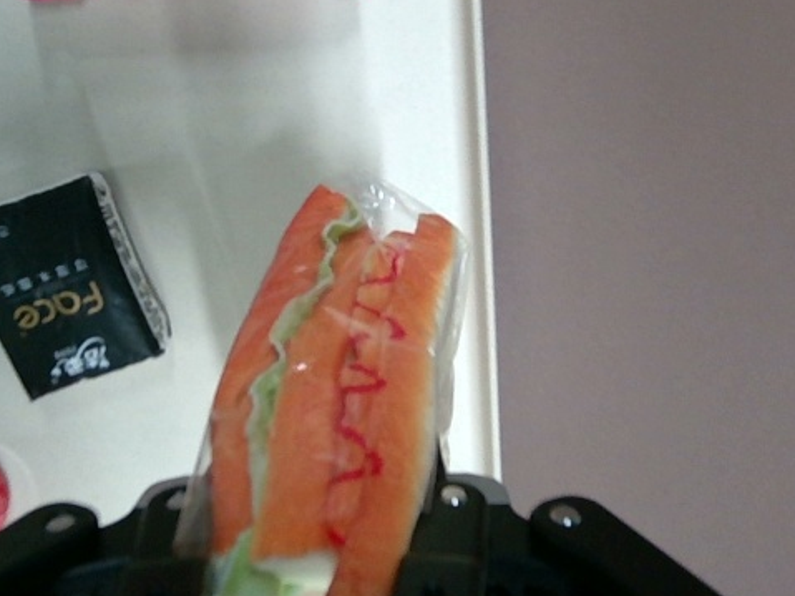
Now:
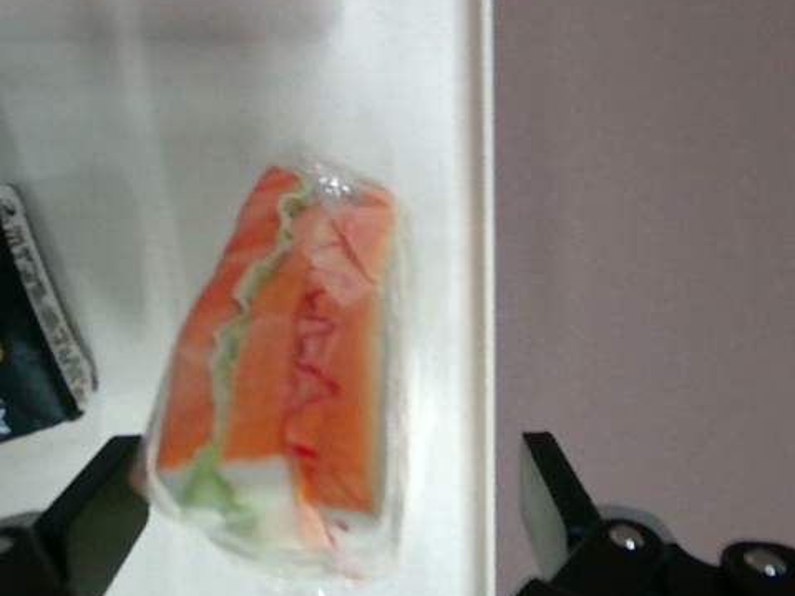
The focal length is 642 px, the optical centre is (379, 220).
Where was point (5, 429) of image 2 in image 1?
[106, 363]
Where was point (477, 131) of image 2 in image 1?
[473, 116]
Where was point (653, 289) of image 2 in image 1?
[628, 244]
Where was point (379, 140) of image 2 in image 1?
[392, 126]
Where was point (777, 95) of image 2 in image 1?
[730, 75]
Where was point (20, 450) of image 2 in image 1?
[115, 384]
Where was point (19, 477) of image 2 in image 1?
[110, 408]
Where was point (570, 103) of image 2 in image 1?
[551, 89]
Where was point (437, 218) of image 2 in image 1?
[442, 188]
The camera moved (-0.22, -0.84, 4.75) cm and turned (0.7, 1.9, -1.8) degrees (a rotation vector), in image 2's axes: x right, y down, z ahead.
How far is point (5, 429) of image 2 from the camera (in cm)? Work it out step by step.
Same point in image 1: (106, 363)
Lens distortion: small
With the camera's turn undone = (106, 363) rotated by (-0.7, -1.9, 1.8) degrees = (75, 364)
Parallax in x = 75 - 5 = 70 px
Pixels from centre = 75 - 379 = -304 px
Depth = (focal length * move right - pixels from centre * move ahead) / parallax = (642 * (-0.22) - (-304) * 4.75) / 70 = (-141.24 - (-1444)) / 70 = 1302.76 / 70 = 18.6 cm
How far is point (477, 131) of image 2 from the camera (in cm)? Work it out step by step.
Same point in image 1: (473, 116)
Lens distortion: small
With the camera's turn undone = (473, 116) rotated by (-0.7, -1.9, 1.8) degrees = (454, 127)
Parallax in x = 454 - 477 = -23 px
Pixels from centre = 454 - 379 = 75 px
Depth = (focal length * move right - pixels from centre * move ahead) / parallax = (642 * (-0.22) - 75 * 4.75) / (-23) = (-141.24 - 356.25) / (-23) = -497.49 / (-23) = 21.6 cm
